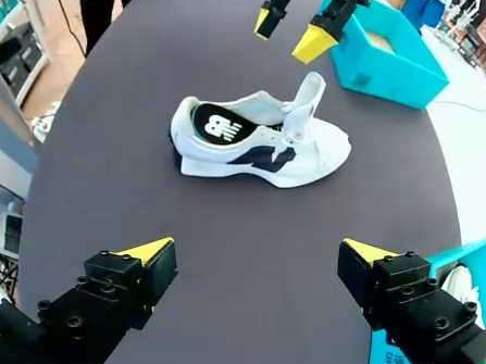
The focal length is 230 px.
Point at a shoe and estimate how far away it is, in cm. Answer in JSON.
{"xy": [254, 140], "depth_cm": 28.4}
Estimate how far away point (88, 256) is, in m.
0.259
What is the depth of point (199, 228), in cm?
31.9
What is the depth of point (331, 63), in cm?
54.3
